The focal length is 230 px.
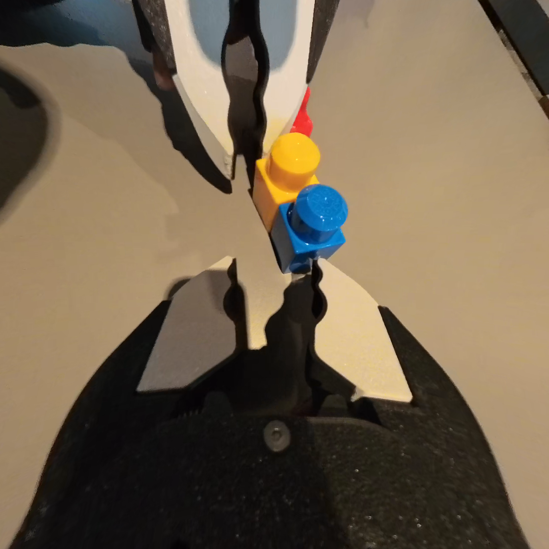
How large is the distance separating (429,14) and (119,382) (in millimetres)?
477

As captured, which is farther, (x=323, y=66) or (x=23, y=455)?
(x=323, y=66)

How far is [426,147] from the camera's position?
21.6 cm

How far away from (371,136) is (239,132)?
0.391 ft

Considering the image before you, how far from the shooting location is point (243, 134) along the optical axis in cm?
18.8

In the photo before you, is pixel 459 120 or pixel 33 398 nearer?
pixel 33 398

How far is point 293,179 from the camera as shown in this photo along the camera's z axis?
0.122 metres

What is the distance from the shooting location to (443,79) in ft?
0.822

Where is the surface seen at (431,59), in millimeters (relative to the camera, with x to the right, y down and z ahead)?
(176, -241, 258)

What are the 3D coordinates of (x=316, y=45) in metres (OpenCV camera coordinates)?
(0.022, -0.117, 0.117)

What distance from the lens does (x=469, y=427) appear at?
0.177ft

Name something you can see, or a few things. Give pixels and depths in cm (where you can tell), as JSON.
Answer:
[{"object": "yellow block", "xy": [285, 178], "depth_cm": 12.2}, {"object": "blue block", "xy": [309, 231], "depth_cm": 11.6}, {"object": "red block", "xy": [301, 119]}]

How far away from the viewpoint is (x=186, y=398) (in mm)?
62

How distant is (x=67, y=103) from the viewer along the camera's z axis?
0.565 feet

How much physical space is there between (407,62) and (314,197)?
26.9 centimetres

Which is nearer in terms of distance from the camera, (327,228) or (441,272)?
(327,228)

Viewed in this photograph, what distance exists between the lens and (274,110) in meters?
0.128

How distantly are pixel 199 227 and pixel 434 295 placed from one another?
178 mm
